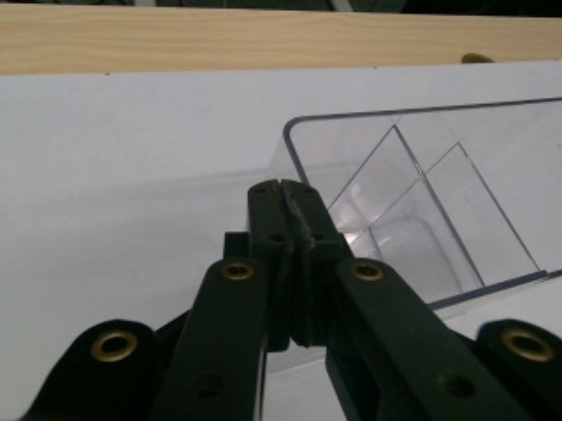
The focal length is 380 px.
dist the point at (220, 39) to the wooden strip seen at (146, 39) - 58 millimeters
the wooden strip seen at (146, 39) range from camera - 284 millimeters
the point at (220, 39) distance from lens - 305 millimeters
